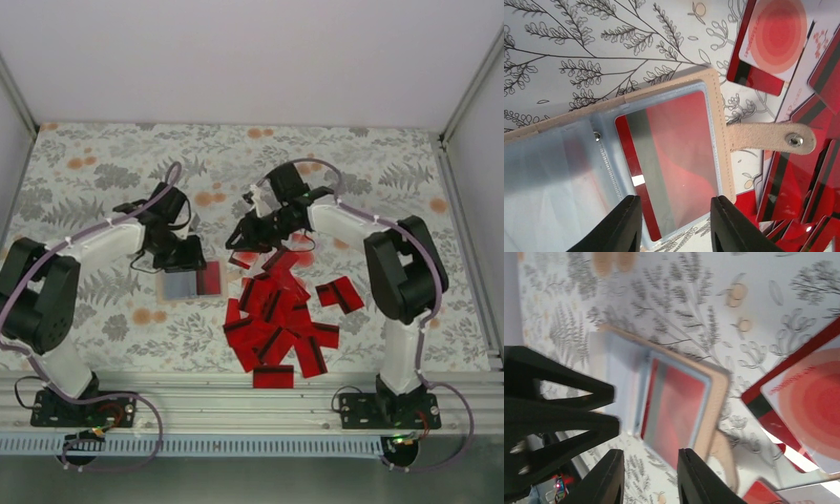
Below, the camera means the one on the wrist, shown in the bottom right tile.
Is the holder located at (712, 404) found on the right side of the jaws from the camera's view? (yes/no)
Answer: yes
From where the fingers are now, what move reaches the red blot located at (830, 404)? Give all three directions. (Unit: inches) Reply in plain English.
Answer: 3.3 inches right, 0.6 inches up and 0.9 inches forward to reach the red blot located at (830, 404).
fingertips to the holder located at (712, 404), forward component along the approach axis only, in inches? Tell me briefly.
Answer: 2.7 inches or so.
